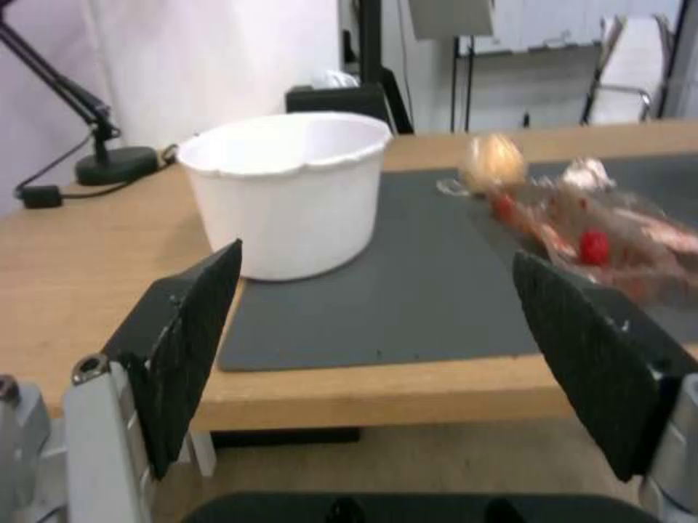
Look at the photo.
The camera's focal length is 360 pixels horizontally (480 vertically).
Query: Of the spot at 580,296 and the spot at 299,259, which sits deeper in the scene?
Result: the spot at 299,259
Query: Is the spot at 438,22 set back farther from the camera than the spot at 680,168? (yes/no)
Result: yes
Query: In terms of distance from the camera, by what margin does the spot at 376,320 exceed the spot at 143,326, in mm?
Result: 226 millimetres
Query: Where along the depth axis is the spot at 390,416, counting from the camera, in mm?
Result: 274 millimetres
